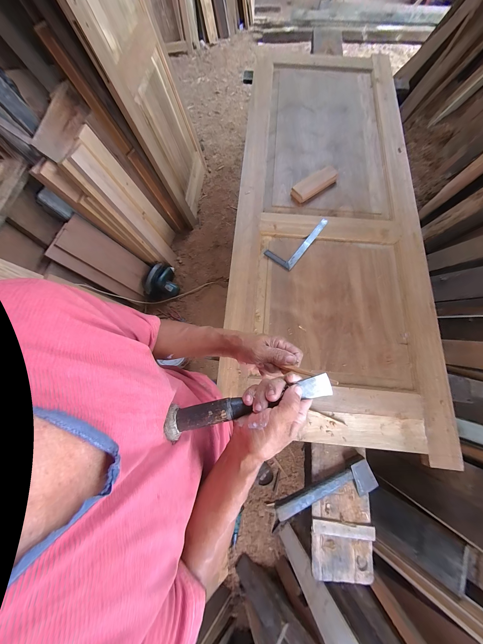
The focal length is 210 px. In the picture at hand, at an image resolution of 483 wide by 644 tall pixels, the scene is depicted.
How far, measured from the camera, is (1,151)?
0.906 m

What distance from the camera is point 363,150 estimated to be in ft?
3.505

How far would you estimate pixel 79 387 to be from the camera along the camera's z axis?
205 millimetres

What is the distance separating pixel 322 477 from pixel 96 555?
2.425ft

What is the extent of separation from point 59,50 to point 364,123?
4.671 feet

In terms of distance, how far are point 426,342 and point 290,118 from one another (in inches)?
50.83

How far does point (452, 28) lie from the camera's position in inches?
55.59

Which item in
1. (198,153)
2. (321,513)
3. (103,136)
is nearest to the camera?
(321,513)

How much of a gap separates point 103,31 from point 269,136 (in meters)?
0.745

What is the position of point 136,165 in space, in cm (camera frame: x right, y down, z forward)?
(-65.3, -97.6, 132.1)

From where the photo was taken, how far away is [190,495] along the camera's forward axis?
0.934 feet

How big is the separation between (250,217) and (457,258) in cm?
93.7

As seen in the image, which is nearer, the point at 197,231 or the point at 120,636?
the point at 120,636

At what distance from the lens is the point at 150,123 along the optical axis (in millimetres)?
1213

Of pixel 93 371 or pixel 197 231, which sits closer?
pixel 93 371

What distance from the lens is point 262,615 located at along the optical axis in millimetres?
891

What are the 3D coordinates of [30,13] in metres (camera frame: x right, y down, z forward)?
(-0.776, -1.133, 0.779)

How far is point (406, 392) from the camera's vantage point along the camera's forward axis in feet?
2.376

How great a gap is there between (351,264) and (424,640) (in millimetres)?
1269

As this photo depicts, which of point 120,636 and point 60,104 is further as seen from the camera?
point 60,104

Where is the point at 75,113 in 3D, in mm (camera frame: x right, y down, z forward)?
(-793, -996, 1013)

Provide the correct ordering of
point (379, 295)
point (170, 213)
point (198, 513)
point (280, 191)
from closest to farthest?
point (198, 513) → point (379, 295) → point (280, 191) → point (170, 213)

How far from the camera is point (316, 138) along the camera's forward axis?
1115 mm
